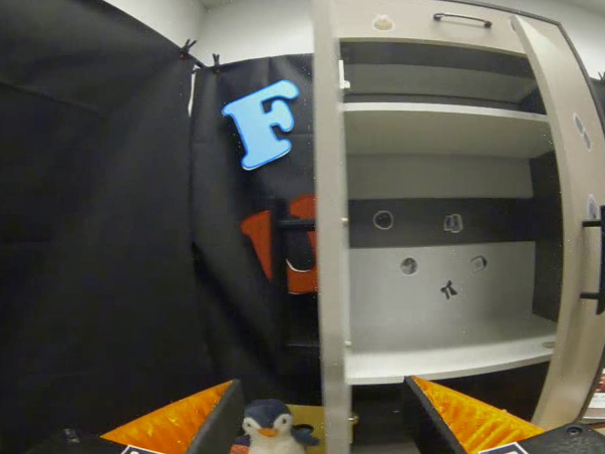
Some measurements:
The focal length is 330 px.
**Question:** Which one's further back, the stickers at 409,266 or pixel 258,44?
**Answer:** pixel 258,44

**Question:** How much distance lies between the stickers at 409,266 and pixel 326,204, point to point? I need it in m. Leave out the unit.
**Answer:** 0.561

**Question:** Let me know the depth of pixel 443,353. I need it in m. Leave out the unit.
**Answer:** 0.490

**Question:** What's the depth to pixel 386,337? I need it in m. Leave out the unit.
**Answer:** 0.611

